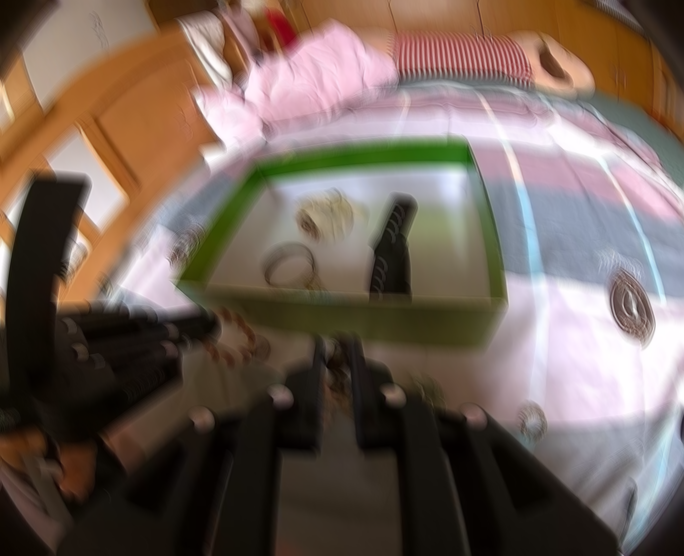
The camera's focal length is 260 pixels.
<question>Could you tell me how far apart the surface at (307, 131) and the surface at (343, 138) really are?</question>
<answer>About 13.4 cm</answer>
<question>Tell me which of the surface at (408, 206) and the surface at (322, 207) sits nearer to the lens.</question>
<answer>The surface at (408, 206)</answer>
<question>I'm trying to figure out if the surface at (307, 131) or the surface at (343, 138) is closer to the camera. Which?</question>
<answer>The surface at (343, 138)</answer>
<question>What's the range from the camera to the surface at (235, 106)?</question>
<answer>About 53.6 cm</answer>
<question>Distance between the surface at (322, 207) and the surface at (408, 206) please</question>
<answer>About 12.7 cm</answer>
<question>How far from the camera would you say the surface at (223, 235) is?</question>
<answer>About 28.8 cm</answer>
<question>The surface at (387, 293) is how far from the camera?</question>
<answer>About 18.1 cm</answer>
